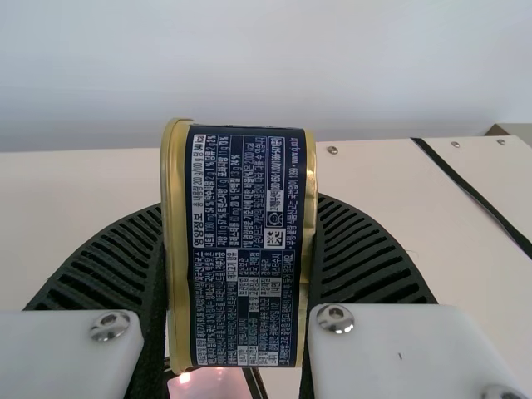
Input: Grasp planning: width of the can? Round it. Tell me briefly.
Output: To grasp the can, the gripper must open about 5 centimetres.
